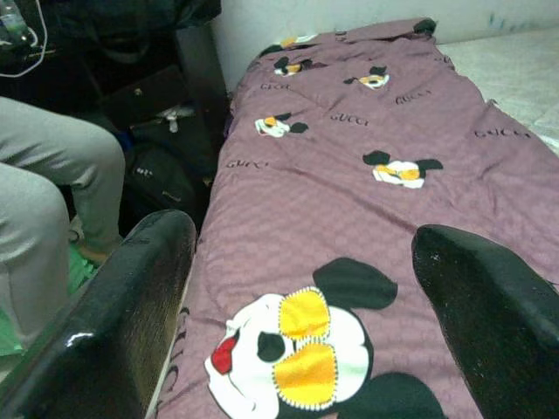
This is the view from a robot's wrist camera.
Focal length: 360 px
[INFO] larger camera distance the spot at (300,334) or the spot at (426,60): spot at (426,60)
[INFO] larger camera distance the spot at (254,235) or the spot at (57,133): spot at (57,133)
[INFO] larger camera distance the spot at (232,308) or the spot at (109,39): spot at (109,39)
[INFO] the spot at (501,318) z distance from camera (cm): 6.3
